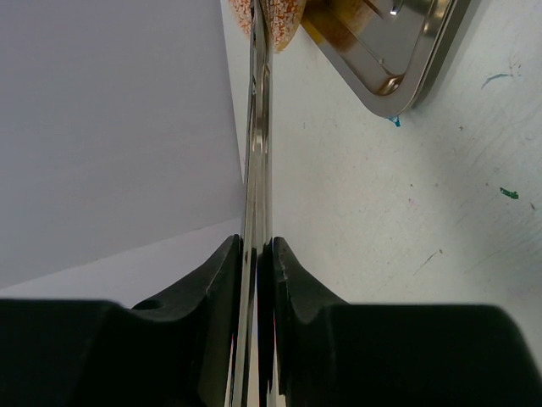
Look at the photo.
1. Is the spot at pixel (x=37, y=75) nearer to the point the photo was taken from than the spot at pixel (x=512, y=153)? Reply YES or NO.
NO
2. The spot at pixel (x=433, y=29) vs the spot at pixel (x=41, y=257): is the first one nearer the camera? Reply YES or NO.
YES
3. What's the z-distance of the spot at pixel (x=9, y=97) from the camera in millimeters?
560
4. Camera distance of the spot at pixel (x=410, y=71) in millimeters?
154
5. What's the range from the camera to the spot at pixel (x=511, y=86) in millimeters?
119
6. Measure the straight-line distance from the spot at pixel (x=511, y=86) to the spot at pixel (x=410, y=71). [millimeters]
46
